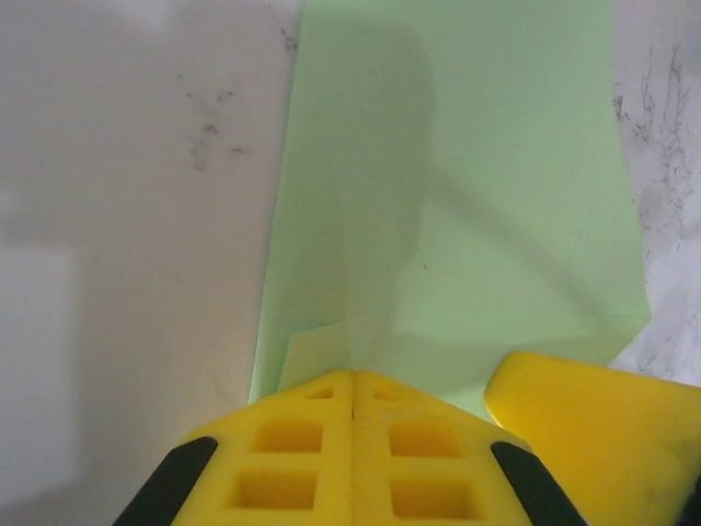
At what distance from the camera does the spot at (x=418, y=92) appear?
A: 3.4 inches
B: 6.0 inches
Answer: A
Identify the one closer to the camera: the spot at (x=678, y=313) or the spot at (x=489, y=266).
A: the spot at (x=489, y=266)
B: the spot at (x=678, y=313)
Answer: A
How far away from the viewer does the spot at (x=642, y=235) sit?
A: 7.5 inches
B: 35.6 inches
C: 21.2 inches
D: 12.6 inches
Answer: A
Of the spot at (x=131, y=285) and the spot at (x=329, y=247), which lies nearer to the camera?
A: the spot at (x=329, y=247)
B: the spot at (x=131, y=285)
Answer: B
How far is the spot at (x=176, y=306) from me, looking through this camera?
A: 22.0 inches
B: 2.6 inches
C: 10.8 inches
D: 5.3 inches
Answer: B
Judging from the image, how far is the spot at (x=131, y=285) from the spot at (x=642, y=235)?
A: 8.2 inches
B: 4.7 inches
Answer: A
